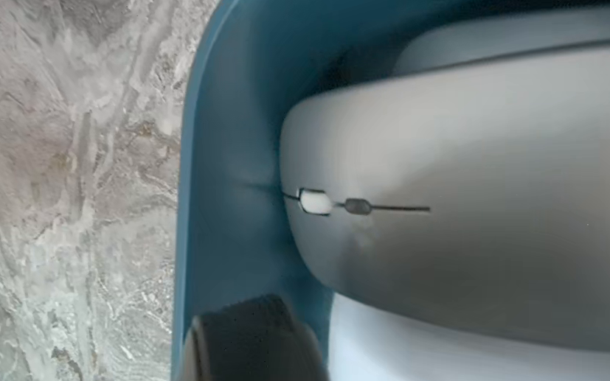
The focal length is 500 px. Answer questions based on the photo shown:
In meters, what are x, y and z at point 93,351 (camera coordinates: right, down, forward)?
(-0.134, 0.094, 0.304)

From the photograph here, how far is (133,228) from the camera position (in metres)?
0.268

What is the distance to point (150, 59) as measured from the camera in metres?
0.247

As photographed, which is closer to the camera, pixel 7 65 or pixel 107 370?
pixel 107 370

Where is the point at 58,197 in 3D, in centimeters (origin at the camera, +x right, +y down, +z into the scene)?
(-16.8, 0.4, 31.7)

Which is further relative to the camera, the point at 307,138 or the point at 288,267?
the point at 288,267

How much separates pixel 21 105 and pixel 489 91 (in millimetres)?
346

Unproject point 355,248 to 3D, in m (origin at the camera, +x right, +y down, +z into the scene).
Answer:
(0.012, 0.014, 0.134)

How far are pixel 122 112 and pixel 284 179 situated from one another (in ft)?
0.494

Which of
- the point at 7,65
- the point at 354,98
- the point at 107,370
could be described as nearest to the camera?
the point at 354,98

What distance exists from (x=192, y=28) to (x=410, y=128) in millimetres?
147

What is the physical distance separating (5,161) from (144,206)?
18.5 cm

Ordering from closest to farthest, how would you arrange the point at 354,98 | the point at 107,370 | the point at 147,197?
1. the point at 354,98
2. the point at 147,197
3. the point at 107,370

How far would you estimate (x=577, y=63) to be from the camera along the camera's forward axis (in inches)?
3.88

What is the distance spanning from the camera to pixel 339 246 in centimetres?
13.9

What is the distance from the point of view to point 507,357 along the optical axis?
5.26 inches

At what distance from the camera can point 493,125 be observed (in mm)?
107

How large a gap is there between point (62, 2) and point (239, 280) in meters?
0.237

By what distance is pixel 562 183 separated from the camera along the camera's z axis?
0.102m

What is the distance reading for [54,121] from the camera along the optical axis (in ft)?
1.027

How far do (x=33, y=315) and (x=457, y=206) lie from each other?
1.142 ft

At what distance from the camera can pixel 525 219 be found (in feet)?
0.349

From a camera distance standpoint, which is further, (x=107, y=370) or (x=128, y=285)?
(x=107, y=370)
